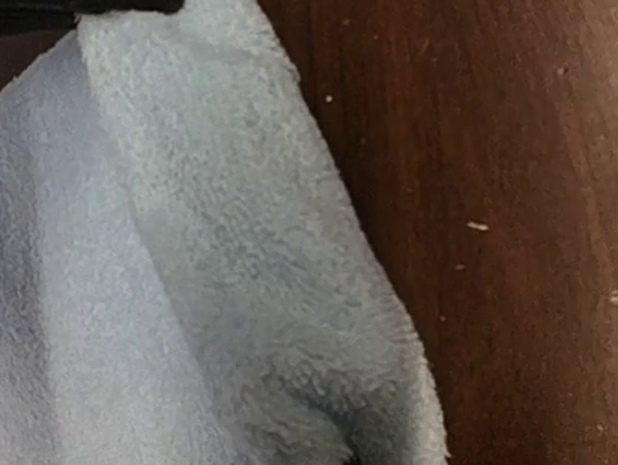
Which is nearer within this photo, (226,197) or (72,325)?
(226,197)

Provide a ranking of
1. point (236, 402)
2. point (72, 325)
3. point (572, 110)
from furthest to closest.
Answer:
point (72, 325), point (236, 402), point (572, 110)

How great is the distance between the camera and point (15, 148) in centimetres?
16.8

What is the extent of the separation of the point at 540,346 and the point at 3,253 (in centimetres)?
17.9

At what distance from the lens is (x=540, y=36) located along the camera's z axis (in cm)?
10.1

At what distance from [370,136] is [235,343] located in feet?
0.193

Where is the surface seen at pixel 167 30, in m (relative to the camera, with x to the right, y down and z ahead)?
(-0.037, -0.051, 0.120)

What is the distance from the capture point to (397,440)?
0.104 m

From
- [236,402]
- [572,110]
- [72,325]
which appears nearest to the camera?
[572,110]

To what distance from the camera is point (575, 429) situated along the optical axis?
0.093 metres

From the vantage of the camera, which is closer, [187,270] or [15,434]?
[187,270]

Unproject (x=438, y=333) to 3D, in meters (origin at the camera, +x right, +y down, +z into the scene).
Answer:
(0.028, 0.022, 0.107)

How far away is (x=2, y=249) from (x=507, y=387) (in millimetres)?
175

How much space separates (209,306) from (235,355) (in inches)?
0.54

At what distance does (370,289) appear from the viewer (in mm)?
113

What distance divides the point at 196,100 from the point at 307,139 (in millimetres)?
30

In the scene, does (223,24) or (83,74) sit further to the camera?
(83,74)

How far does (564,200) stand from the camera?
9.8 centimetres

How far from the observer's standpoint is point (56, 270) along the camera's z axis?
155 millimetres

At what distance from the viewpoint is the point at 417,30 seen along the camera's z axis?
0.372 feet

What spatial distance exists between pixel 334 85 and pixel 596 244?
72mm

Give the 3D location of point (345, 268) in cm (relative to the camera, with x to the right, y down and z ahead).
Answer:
(0.8, 0.8, 11.5)

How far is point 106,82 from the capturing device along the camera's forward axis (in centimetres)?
12.2
